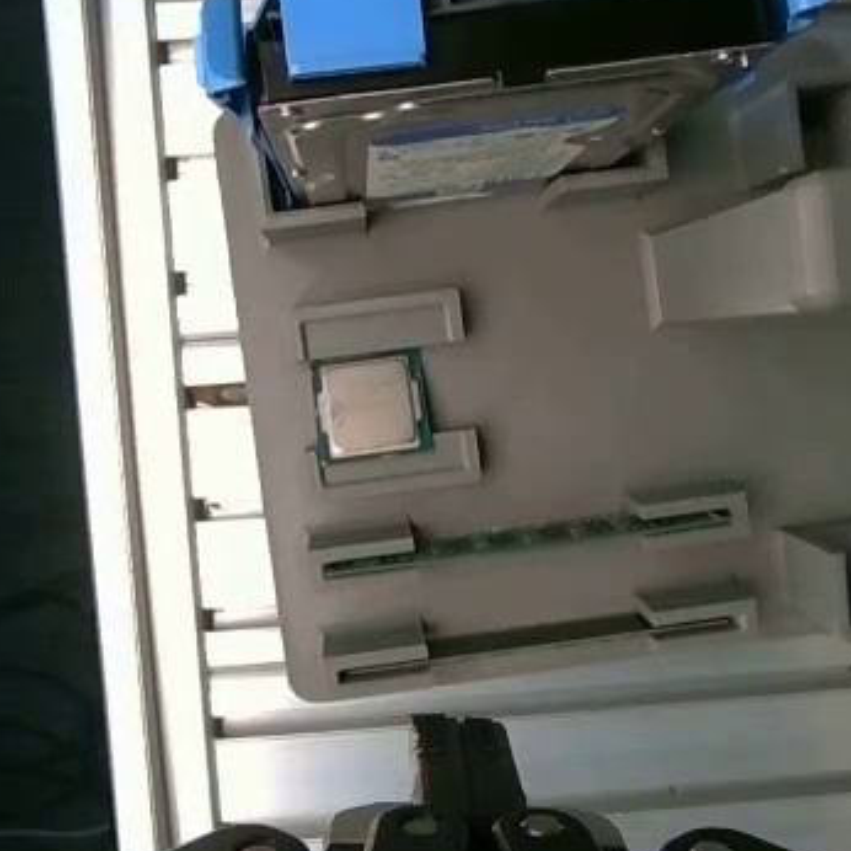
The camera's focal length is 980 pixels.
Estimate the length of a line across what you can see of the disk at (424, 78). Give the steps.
Actual size ≈ 10.8 cm
Opposite edges: (214, 98), (774, 46)
Size in the image = √((774 − 214)² + (98 − 46)²) = 562 px
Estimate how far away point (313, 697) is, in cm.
33.4
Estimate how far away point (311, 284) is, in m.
0.329
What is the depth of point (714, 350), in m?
0.336
